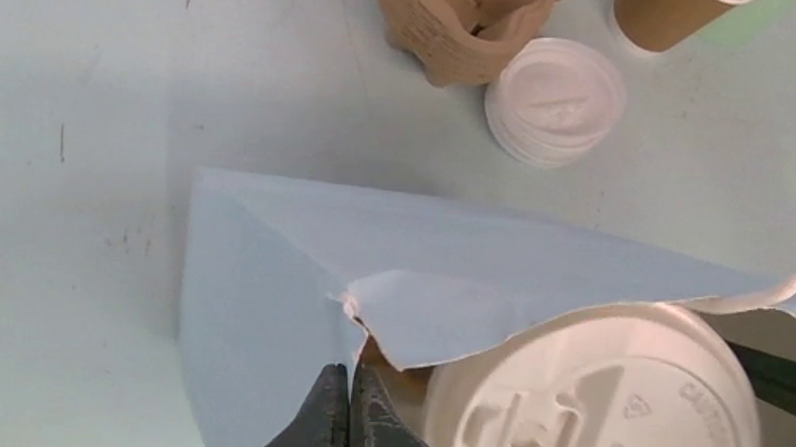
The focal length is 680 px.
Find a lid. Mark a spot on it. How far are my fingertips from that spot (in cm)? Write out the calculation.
Where the fingertips would meet: pixel (350, 382), depth ≈ 14.9 cm
Lid: pixel (590, 425), depth ≈ 16.9 cm
Forward = object depth − fingertip depth = 16.9 − 14.9 = 2.0 cm
Right of the fingertips ≈ 6.0 cm
Down from the fingertips ≈ 1.3 cm
Straight-line distance = √(forward² + right² + down²) = √(2.0² + 6.0² + 1.3²) = 6.5 cm
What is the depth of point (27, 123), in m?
0.41
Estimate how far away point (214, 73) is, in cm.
45.2
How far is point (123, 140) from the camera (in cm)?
42.1
